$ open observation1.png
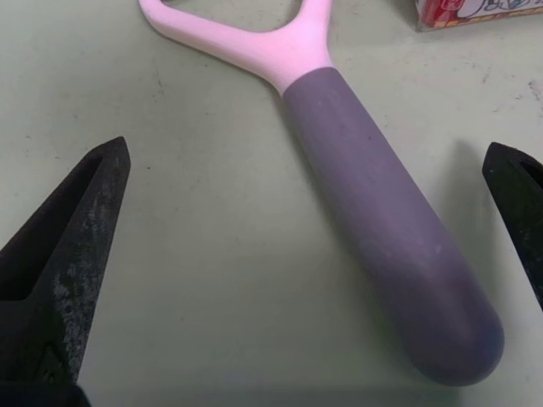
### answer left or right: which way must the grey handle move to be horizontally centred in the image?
left

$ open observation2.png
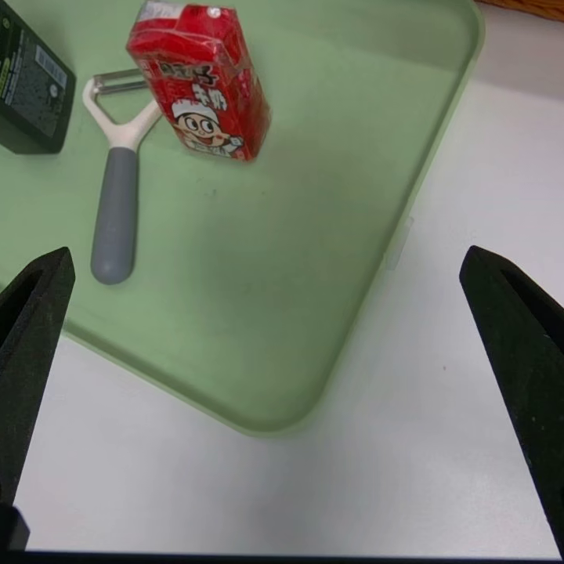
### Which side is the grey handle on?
left

